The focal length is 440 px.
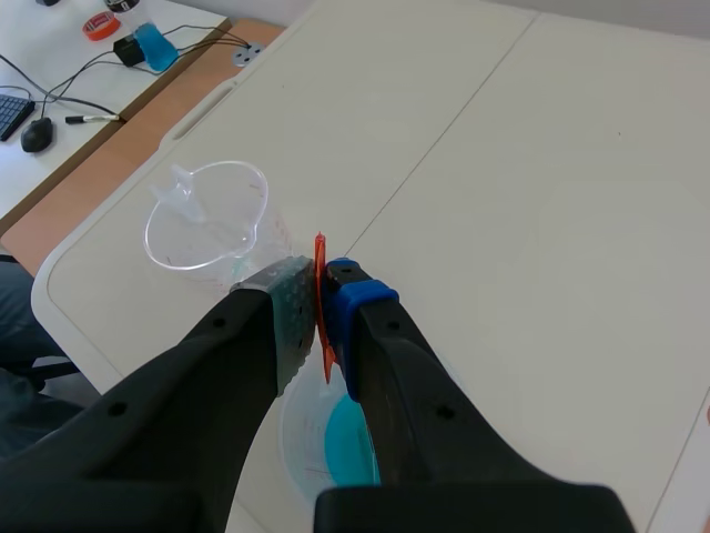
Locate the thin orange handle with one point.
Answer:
(320, 255)

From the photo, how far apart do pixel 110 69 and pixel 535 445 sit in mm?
1141

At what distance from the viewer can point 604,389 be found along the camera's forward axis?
265 mm

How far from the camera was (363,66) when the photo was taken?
0.467m

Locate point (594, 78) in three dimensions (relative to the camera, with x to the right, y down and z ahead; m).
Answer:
(0.209, -0.167, 0.386)

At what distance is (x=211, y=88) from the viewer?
88.7 cm

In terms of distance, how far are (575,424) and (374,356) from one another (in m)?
0.227

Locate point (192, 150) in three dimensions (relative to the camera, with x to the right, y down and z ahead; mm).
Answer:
(-180, -121, 460)

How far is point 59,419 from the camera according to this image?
39.82 inches

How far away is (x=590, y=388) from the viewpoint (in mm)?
267

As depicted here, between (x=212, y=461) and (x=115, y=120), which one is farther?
(x=115, y=120)

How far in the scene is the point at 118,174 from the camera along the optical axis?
81.1cm

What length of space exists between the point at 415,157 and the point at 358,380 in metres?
0.313

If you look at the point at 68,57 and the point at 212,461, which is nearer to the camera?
the point at 212,461

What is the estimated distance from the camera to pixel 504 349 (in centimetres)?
29.1

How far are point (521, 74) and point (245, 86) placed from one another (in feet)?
0.980

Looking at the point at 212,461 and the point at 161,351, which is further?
the point at 161,351

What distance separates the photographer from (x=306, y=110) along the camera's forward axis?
453 mm
